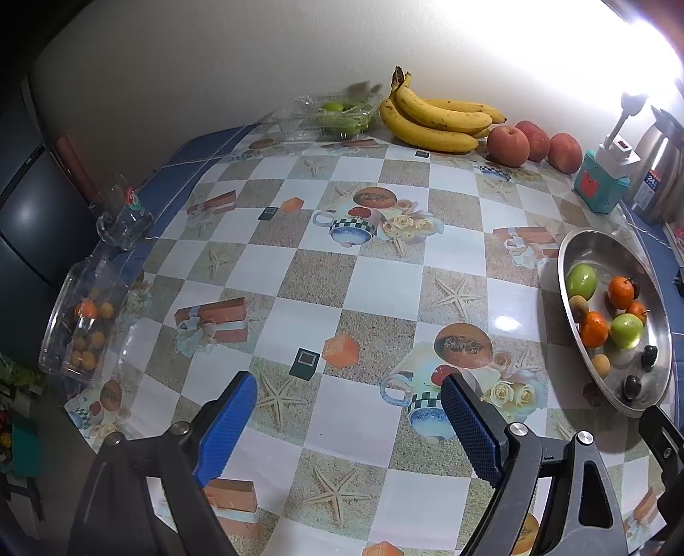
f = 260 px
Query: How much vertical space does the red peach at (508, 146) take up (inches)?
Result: About 2.3 inches.
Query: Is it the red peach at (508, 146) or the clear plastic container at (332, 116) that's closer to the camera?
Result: The red peach.
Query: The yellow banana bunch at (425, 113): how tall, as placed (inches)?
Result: About 3.1 inches.
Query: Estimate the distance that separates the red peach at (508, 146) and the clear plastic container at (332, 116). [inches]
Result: About 11.3 inches.
